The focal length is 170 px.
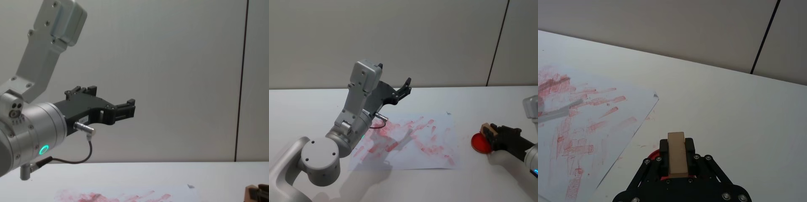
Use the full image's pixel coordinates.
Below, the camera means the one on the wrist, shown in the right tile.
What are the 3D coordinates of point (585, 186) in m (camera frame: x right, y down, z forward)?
(-0.109, 0.106, 0.203)

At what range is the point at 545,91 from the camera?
1.043 feet

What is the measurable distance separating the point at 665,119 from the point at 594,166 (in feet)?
0.401

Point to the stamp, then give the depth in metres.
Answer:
(676, 154), 0.151 metres

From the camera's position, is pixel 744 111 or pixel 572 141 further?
pixel 744 111

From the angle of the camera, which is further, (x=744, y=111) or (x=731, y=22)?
(x=731, y=22)

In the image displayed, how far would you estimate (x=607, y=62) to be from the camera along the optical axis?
0.389 meters

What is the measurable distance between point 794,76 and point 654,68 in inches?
11.84

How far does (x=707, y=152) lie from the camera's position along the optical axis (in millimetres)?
237

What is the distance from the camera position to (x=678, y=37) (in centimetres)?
38.6

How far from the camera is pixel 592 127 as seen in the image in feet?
0.861

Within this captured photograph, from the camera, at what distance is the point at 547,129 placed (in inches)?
10.20

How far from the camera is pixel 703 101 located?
30.8 centimetres

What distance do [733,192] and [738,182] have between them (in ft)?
0.421

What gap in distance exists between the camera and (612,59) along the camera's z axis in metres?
0.397

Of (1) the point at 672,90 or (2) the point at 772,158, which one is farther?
(1) the point at 672,90

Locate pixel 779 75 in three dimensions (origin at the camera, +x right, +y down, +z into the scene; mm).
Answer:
(230, -56, 354)

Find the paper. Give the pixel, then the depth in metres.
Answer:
[593,122], 0.270 metres

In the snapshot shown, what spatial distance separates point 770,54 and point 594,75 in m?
0.371
